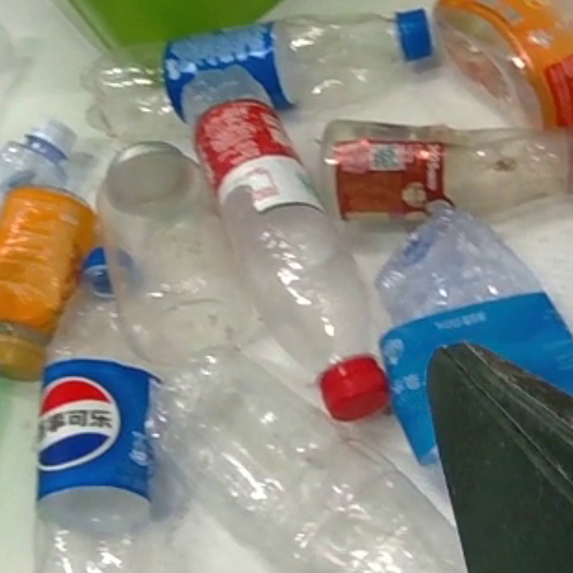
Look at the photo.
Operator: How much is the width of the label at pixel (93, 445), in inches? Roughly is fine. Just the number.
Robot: 2
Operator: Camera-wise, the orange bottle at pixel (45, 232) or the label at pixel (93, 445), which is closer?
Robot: label
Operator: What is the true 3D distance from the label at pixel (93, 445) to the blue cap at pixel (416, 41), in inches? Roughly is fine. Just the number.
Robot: 12
